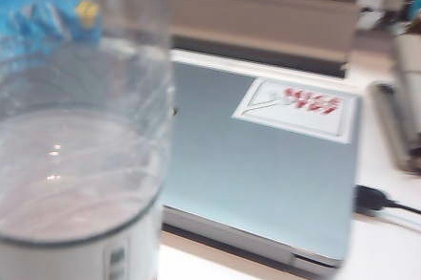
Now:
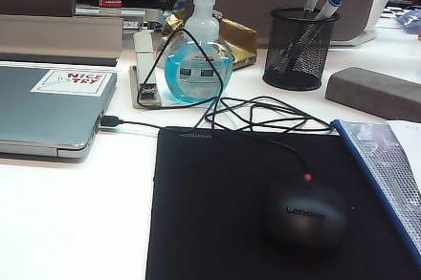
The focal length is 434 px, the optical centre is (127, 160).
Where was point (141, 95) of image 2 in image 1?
[417, 150]
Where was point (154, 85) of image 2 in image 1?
out of view
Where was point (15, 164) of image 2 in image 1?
[215, 261]
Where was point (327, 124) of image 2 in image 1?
out of view
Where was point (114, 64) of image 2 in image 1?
[341, 73]
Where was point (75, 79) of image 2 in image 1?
[297, 102]
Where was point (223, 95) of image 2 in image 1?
out of view
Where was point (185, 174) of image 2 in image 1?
out of view
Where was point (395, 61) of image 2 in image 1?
out of view
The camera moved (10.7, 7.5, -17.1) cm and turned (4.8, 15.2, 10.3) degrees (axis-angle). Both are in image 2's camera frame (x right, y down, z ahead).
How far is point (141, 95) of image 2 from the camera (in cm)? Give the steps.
Match in image 1: (417, 150)
Lens distortion: small
With the camera's turn undone = (417, 150) rotated by (-4.8, -15.2, -10.3) degrees = (270, 150)
Parallax in x = 270 - 141 = 129 px
Pixels from centre = 270 - 127 = 143 px
Depth = (focal length * move right - pixels from centre * move ahead) / parallax = (434 * 10.7 - 143 * (-17.1)) / 129 = (4643.8 - (-2445.3)) / 129 = 7089.1 / 129 = 55.0 cm
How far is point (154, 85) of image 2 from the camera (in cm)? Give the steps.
Match in image 1: out of view, so can't triangulate
Depth by eye ~ 55.5 cm
